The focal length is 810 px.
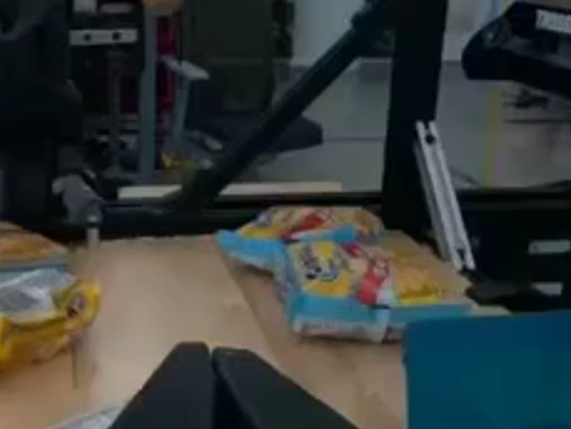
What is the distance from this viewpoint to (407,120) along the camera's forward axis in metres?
0.846

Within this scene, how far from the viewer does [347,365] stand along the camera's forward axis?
555 mm

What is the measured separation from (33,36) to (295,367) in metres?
0.293

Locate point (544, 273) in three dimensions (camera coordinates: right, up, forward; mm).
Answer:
(274, -64, 924)

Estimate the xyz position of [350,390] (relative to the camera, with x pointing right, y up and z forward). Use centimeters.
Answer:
(4.0, -11.3, 52.6)

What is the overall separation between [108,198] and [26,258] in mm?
202

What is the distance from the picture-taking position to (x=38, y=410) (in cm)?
46.2

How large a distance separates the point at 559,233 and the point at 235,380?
879 mm

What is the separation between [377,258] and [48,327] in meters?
0.264

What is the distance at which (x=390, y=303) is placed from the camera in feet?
1.902

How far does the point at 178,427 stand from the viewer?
0.077m

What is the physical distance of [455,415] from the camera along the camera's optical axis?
419 millimetres

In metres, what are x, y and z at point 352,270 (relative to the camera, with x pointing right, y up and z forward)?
(0.048, -0.042, 0.617)

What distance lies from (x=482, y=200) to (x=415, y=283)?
325 millimetres

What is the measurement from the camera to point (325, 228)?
715 mm

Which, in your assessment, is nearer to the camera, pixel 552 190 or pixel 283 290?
pixel 283 290

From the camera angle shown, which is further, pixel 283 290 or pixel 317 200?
pixel 317 200

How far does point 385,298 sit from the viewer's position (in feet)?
1.920

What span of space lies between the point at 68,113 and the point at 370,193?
0.358 m

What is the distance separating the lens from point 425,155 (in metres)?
0.828
